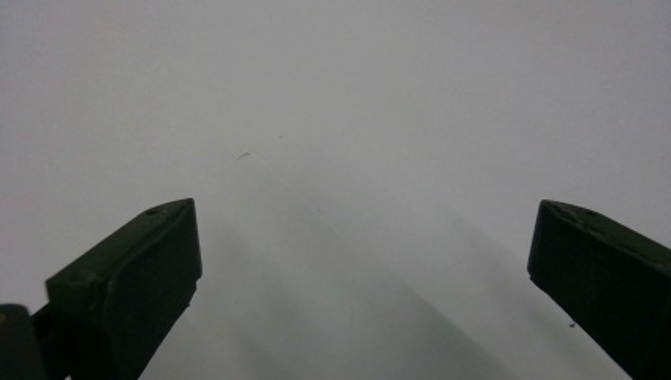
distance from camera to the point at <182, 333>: 4.1 in
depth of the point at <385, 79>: 7.4 in
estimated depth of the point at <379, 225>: 5.3 in
